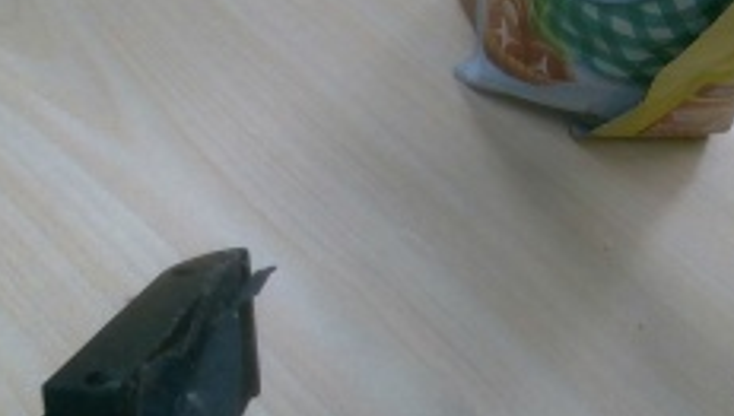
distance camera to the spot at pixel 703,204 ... 18 centimeters.
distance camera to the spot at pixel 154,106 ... 18 centimeters.
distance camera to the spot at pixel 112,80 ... 18 centimeters.
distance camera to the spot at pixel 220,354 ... 7 centimeters.
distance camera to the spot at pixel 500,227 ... 17 centimeters.
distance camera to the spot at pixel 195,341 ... 7 centimeters.
